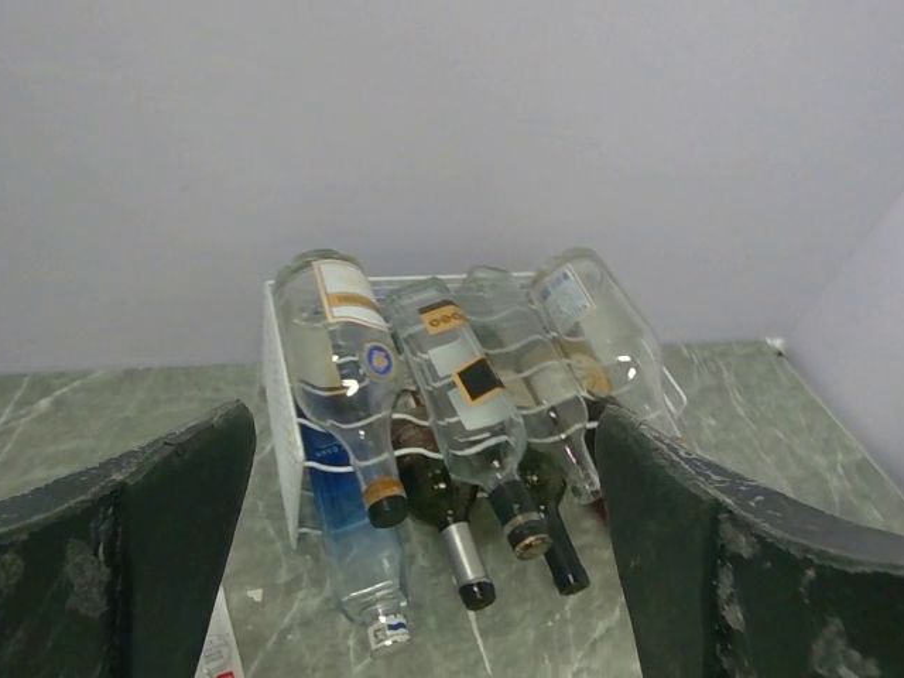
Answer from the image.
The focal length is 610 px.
Question: Along the direction of approach, how far does the black-capped bottle located at 442,497 lie ahead of the tips, in m?
Answer: The black-capped bottle located at 442,497: 0.157 m.

Question: Tell me whether the jaws would still fall short of the black cap located at 476,592 once pushed 0.041 m along their axis.
Answer: Yes

Question: Lateral offset direction of the black cap located at 476,592 relative to the TCP: left or right?
Answer: Hmm, right.

